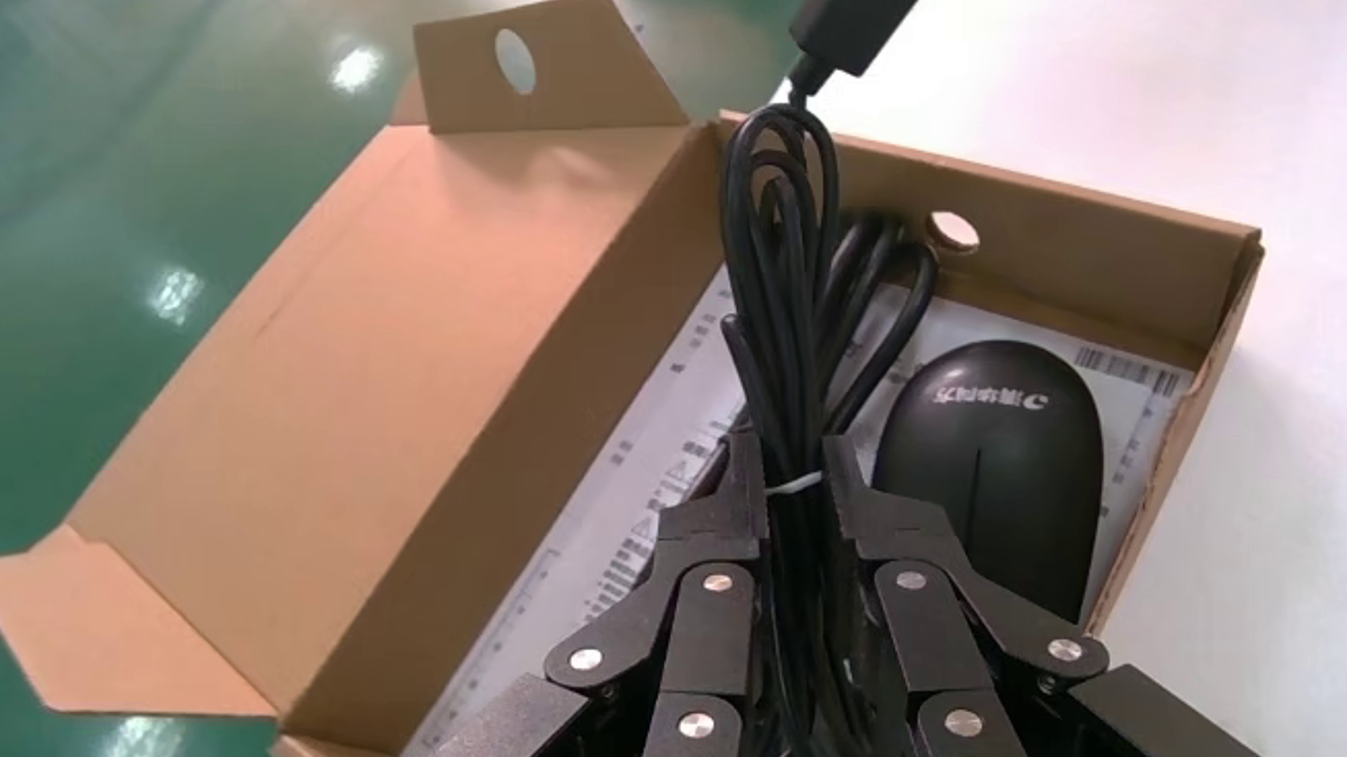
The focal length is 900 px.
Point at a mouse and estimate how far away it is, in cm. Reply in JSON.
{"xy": [993, 461], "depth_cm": 23.6}
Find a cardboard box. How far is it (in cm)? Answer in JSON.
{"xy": [1176, 275], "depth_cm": 24.4}
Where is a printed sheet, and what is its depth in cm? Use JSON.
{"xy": [661, 461], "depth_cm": 30.7}
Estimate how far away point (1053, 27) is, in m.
0.343
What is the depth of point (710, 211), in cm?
31.8
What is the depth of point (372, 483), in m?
0.274
